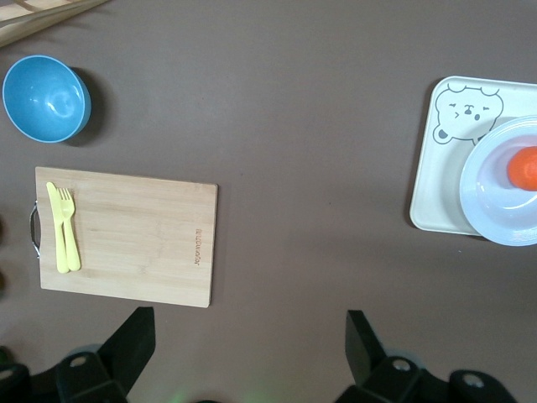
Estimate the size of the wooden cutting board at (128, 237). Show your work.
True span ≈ 32.5 cm
Opposite edges: (40, 228), (212, 246)
Apparent span = √((212 − 40)² + (246 − 228)²) = 173 px
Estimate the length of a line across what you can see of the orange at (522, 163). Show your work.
True span ≈ 6.7 cm
Opposite edges: (522, 149), (522, 188)
Apparent span = 188 − 149 = 39 px
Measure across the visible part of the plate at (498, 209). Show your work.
True span ≈ 20.6 cm
Opposite edges: (498, 126), (498, 243)
Apparent span = 243 − 126 = 117 px
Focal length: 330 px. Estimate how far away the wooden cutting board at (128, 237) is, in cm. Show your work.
Depth = focal length × true span / apparent span = 330 × 32.5 / 173 = 62.0 cm
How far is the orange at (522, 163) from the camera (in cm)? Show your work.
Depth = focal length × true span / apparent span = 330 × 6.7 / 39 = 56.7 cm
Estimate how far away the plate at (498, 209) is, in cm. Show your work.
Depth = focal length × true span / apparent span = 330 × 20.6 / 117 = 58.1 cm
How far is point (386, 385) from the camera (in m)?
0.10
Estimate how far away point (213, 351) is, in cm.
65.0
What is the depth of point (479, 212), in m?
0.58
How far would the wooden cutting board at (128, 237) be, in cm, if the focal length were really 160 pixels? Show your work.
Depth = focal length × true span / apparent span = 160 × 32.5 / 173 = 30.1 cm
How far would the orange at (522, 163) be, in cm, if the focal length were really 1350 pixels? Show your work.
Depth = focal length × true span / apparent span = 1350 × 6.7 / 39 = 231.9 cm
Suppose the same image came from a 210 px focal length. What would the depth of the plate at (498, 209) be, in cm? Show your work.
Depth = focal length × true span / apparent span = 210 × 20.6 / 117 = 37.0 cm
